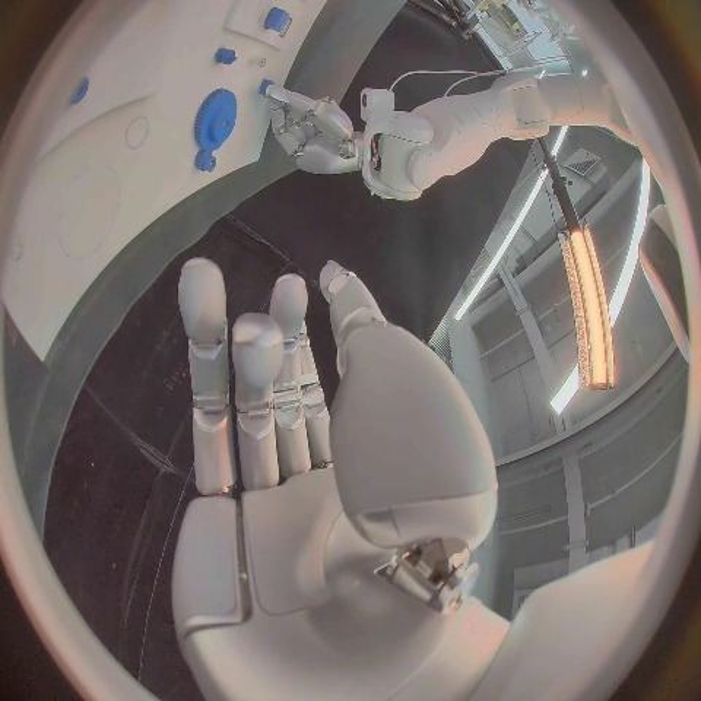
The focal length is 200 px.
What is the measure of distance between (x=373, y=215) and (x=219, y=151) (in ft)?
2.777

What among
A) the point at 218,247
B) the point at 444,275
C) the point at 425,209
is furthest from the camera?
the point at 444,275

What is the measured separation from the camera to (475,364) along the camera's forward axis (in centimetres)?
226.6

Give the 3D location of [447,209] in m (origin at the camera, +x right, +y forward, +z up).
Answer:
(0.595, 0.935, 0.644)

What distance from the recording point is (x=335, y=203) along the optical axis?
32.74 inches

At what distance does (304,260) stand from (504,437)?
2754mm

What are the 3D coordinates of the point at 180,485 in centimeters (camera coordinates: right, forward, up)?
(-53.9, 45.4, -36.0)

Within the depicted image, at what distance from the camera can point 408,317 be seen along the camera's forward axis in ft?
4.112

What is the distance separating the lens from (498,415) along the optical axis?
212.6 centimetres

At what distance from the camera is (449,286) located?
1.195 metres

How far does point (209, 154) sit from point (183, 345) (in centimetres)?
64.2

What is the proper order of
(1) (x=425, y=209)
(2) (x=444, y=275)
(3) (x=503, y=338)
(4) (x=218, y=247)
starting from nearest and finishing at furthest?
(4) (x=218, y=247)
(1) (x=425, y=209)
(2) (x=444, y=275)
(3) (x=503, y=338)

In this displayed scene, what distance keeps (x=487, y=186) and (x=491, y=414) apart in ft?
7.105

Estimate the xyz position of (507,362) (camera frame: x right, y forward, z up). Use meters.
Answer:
(2.340, 2.252, -0.157)

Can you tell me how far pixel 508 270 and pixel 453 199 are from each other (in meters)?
2.406

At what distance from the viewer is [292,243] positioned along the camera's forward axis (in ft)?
2.862

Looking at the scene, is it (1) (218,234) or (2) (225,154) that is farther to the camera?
(1) (218,234)

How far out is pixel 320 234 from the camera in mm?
888

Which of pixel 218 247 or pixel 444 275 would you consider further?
pixel 444 275

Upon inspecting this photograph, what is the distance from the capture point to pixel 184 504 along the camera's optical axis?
0.434 meters

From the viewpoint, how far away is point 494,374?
237.5cm

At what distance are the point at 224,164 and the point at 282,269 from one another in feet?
2.266

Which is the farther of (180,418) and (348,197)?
(348,197)
